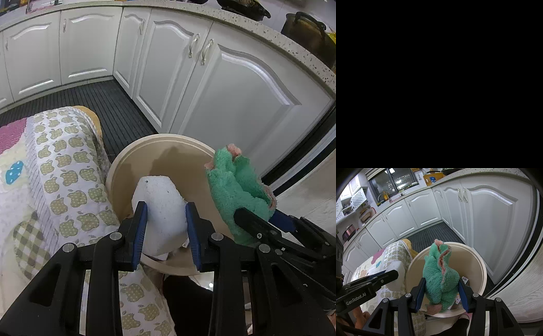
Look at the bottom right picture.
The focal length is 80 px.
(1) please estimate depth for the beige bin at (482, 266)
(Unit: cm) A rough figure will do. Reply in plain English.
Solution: Looking through the camera, the beige bin at (482, 266) is about 22 centimeters away.
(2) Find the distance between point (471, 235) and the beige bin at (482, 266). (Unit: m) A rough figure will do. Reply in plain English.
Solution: The direct distance between point (471, 235) and the beige bin at (482, 266) works out to 0.46 meters.
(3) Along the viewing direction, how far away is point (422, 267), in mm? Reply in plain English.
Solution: Point (422, 267) is at a depth of 329 millimeters.
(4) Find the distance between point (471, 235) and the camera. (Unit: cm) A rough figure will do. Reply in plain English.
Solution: Measured from the camera, point (471, 235) is 60 centimeters away.
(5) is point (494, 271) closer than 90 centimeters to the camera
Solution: Yep
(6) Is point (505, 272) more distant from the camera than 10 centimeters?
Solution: Yep
